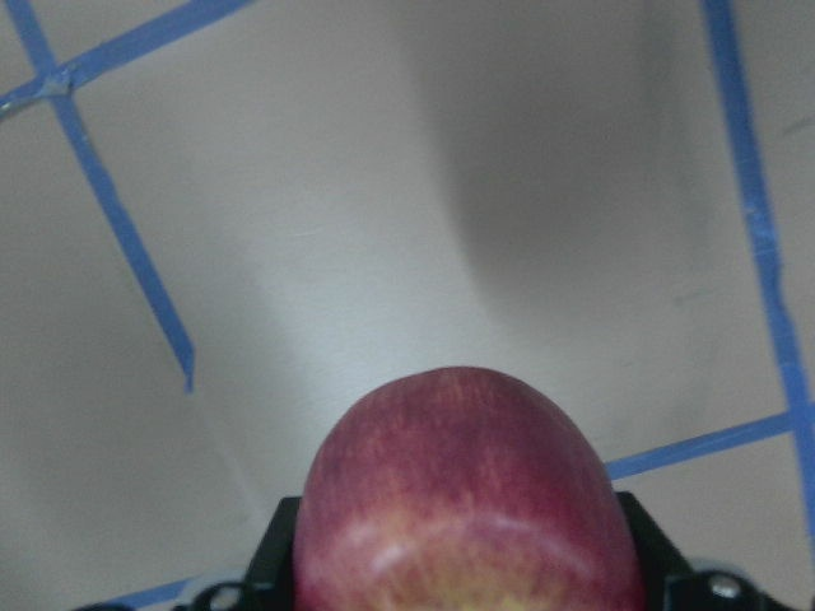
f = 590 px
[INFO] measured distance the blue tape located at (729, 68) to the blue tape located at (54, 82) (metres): 0.258
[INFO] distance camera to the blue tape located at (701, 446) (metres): 0.259
